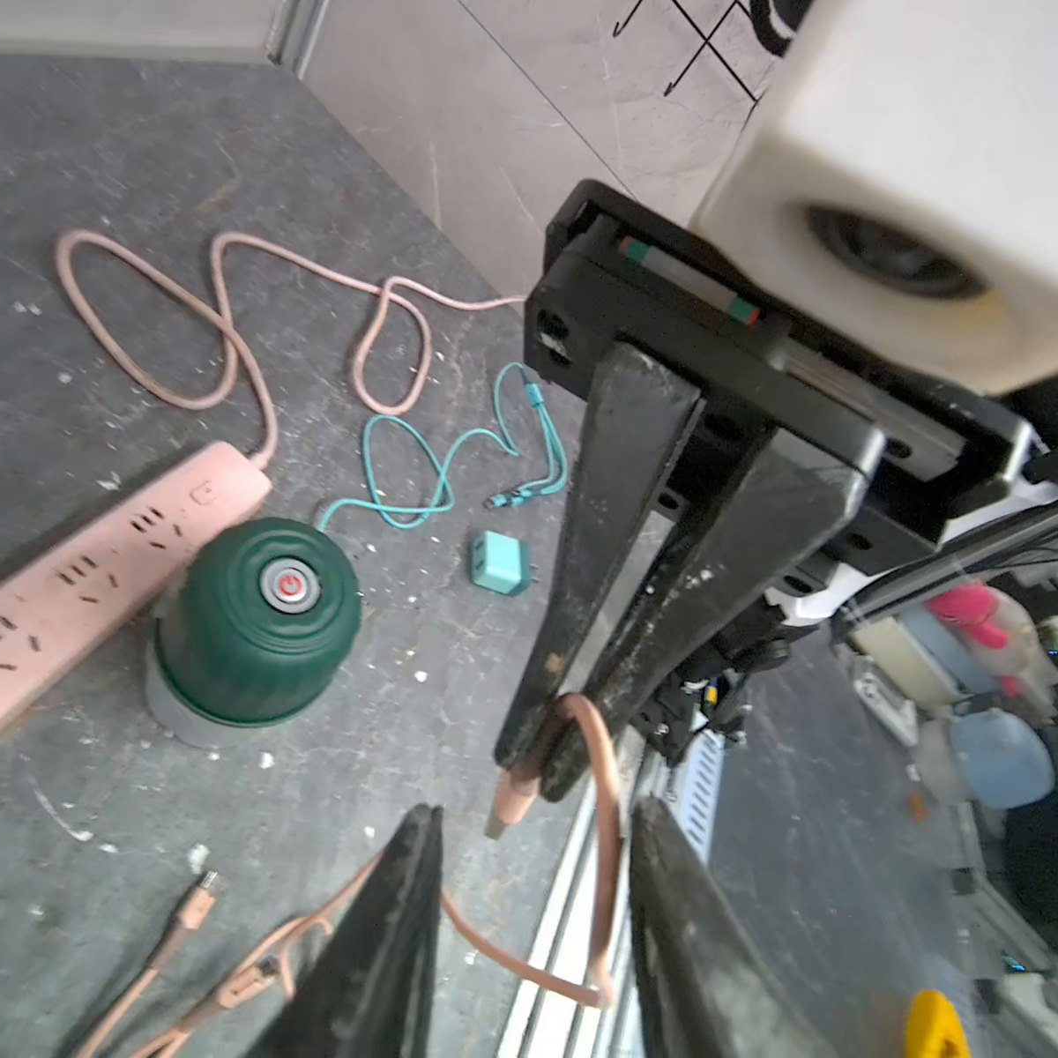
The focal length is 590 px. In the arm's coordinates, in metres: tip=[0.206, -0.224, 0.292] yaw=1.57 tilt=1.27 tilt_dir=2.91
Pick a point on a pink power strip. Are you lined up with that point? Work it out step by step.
Pink power strip: pixel (55, 585)
Where the gripper would land if lowered straight down: (178, 987)
Offset right in the picture ≈ -0.114 m
Offset up in the picture ≈ 0.141 m
Picture right, in the arm's axes = (cos(yaw), sin(yaw)) = (cos(1.57), sin(1.57)) = (0.001, 1.000)
Picture up, in the arm's axes = (-sin(yaw), cos(yaw)) = (-1.000, 0.001)
Move = offset right × picture right + offset up × picture up = -0.114 × (0.001, 1.000) + 0.141 × (-1.000, 0.001) = (-0.141, -0.114) m
New position = tip + move = (0.206, -0.224) + (-0.141, -0.114) = (0.065, -0.338) m
Length of the move = √((-0.141)² + (-0.114)²) = 0.181 m
Lined up (within 0.02 m)? 0.181 ≥ 0.02, so no
